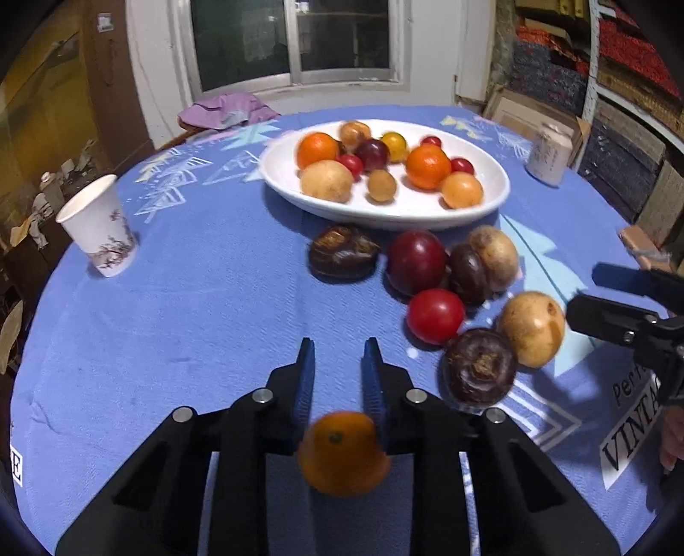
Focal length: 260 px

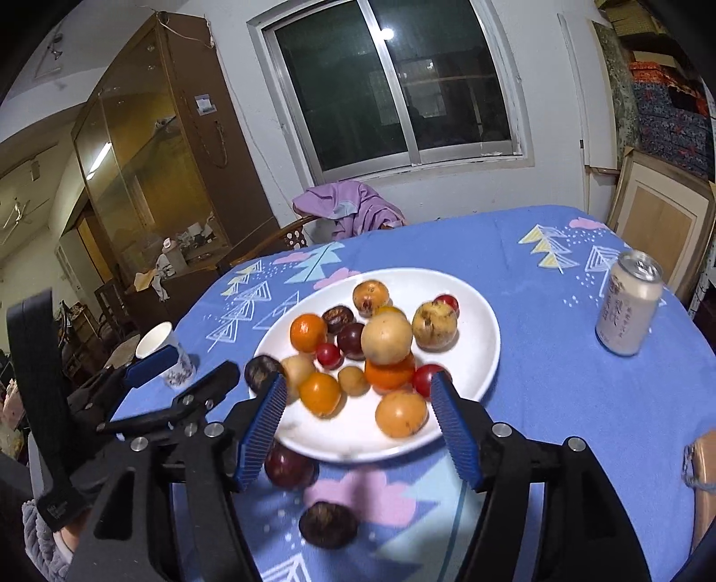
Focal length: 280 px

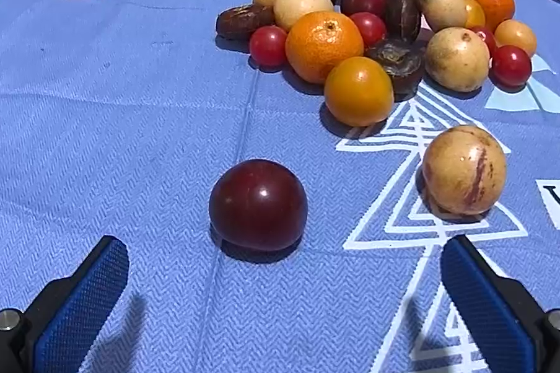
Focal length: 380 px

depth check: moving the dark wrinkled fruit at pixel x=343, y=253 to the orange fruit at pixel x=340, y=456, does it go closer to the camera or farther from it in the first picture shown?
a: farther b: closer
b
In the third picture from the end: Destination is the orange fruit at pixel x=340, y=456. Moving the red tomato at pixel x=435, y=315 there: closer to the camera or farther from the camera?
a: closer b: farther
a
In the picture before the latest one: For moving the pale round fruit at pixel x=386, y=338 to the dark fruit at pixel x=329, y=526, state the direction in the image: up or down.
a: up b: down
b
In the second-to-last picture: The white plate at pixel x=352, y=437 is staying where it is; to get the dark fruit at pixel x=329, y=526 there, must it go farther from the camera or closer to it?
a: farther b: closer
a
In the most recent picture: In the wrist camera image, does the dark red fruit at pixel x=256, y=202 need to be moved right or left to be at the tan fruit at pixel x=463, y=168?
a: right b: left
a
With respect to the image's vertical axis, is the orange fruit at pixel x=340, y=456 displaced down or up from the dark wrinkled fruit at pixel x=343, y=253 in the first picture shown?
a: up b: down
b
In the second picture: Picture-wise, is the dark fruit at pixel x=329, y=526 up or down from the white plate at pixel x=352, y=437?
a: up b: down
b
